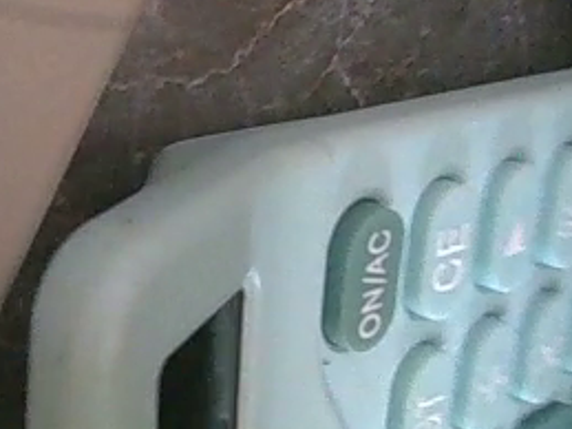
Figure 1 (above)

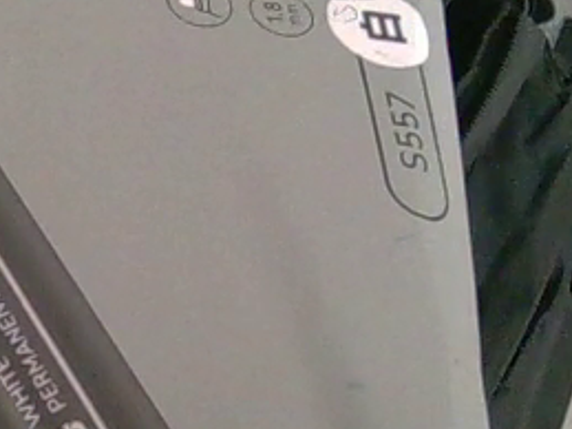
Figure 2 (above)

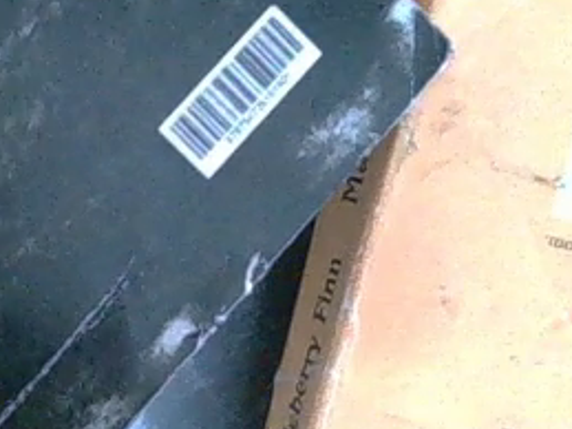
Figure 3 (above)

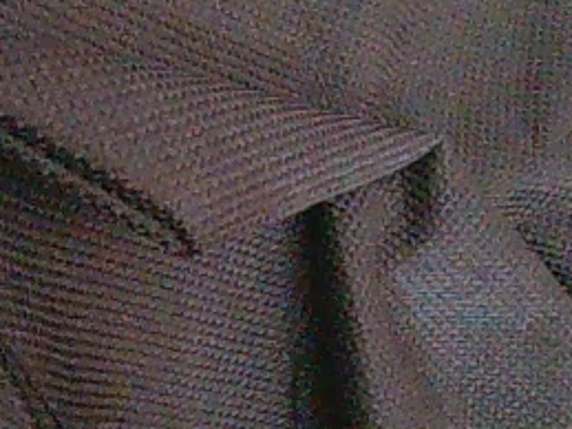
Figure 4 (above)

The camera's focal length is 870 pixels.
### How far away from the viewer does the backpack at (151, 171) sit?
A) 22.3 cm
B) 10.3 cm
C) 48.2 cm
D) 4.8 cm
B)

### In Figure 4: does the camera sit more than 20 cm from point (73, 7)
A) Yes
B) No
B)

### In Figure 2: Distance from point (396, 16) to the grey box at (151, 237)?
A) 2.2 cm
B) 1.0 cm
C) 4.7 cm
C)

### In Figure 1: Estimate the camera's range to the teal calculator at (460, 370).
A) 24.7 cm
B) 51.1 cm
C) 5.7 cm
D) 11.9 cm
D)

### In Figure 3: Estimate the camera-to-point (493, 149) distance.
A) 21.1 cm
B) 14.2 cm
B)

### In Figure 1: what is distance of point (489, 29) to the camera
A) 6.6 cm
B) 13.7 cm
B)

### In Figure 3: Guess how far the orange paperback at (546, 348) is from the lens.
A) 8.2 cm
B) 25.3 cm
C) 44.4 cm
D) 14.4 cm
D)

